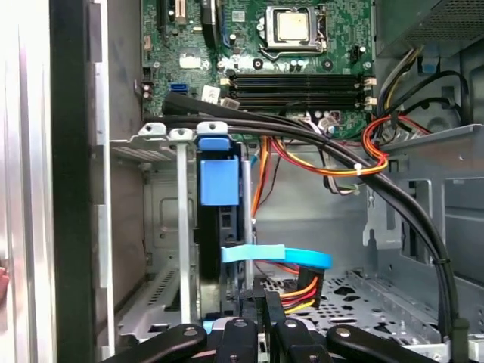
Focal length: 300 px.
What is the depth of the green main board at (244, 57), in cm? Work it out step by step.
Actual size ≈ 24.4 cm
Opposite edges: (143, 57), (371, 57)
Size in pixels = 371 - 143 = 228 px
Distance = focal length * actual size / size in pixels = 300 * 24.4 / 228 = 32.1 cm
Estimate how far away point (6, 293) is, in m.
0.316
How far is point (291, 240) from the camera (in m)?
0.332
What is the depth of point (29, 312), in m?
0.318
